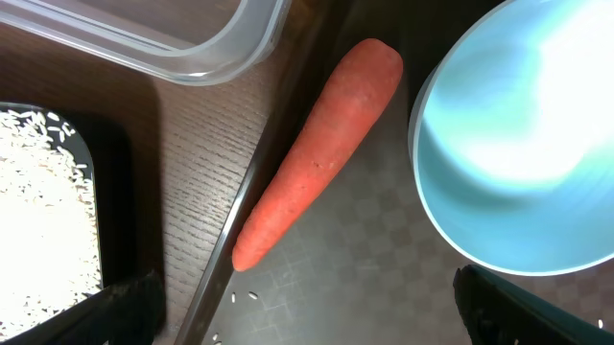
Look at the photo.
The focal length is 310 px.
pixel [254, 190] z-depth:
17 cm.
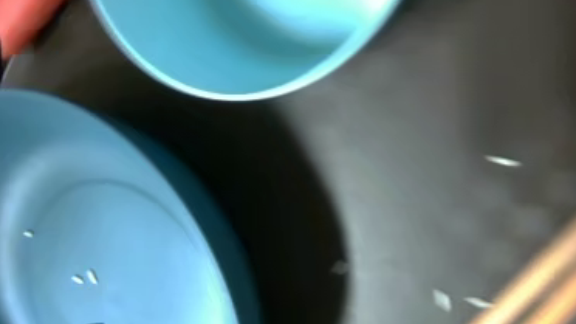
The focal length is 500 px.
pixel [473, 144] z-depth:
18 cm.
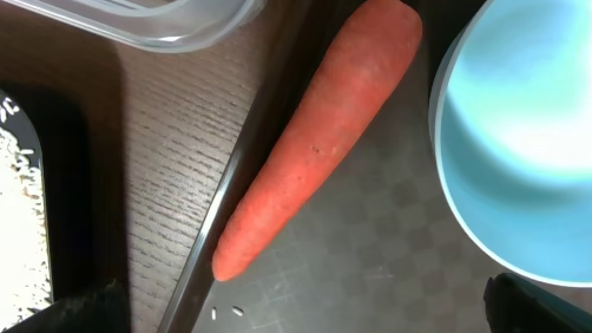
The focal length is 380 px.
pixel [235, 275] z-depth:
18 cm.
